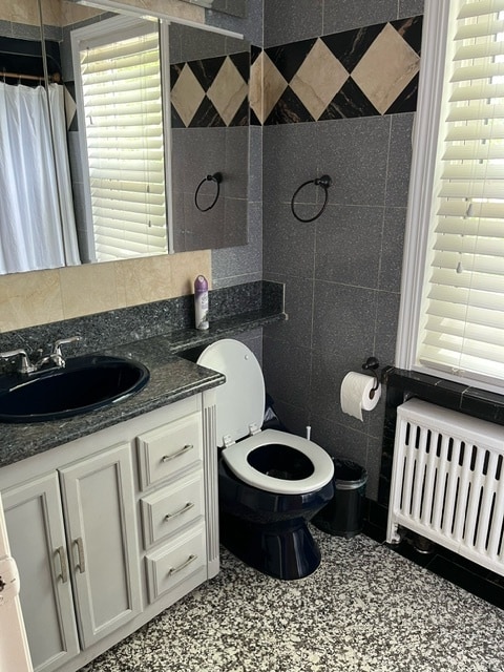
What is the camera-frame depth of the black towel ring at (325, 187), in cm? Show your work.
Opposite edges: (310, 179), (310, 223)
True size across the view ≈ 18.0 cm
Size in pixels = 223 - 179 = 44 px
Focal length ≈ 540 px
Distance from the camera = focal length · true size / size in pixels = 540 · 18.0 / 44 = 220.9 cm
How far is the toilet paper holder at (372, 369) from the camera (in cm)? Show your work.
Opposite edges: (373, 356), (370, 399)
True size across the view ≈ 17.0 cm
Size in pixels = √((373 - 370)² + (399 - 356)²) = 43 px
Distance from the camera = focal length · true size / size in pixels = 540 · 17.0 / 43 = 213.5 cm
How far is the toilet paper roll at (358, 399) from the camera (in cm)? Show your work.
Opposite edges: (360, 372), (360, 421)
True size across the view ≈ 19.1 cm
Size in pixels = 421 - 372 = 49 px
Distance from the camera = focal length · true size / size in pixels = 540 · 19.1 / 49 = 210.5 cm
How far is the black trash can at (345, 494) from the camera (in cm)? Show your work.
Opposite edges: (357, 463), (332, 536)
True size across the view ≈ 32.7 cm
Size in pixels = √((357 - 332)² + (536 - 463)²) = 77 px
Distance from the camera = focal length · true size / size in pixels = 540 · 32.7 / 77 = 229.3 cm
